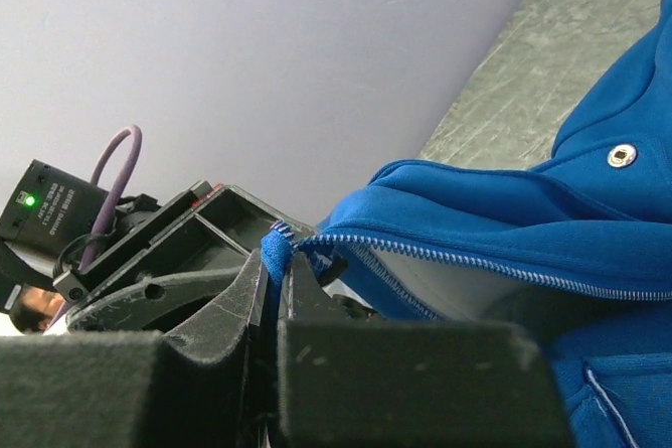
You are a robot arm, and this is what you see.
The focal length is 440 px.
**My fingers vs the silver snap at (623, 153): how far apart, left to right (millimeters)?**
239 millimeters to the right

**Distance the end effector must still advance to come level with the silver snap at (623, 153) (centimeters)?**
roughly 15.0 centimeters

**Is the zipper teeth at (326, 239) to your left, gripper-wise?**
nope

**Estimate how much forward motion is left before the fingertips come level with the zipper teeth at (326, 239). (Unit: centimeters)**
roughly 1.7 centimeters

